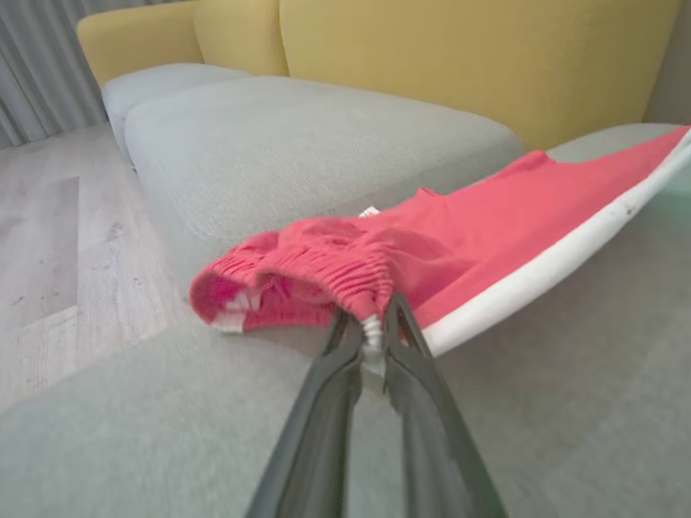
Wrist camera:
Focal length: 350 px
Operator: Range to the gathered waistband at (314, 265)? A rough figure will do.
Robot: 5 inches
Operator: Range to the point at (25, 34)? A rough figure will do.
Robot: 95 inches
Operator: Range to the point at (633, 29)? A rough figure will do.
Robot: 20 inches
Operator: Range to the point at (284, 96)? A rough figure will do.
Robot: 33 inches
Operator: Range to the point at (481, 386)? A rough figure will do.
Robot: 6 inches
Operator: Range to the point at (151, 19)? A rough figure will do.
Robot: 80 inches
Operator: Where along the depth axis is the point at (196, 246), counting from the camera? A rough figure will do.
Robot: 17 inches
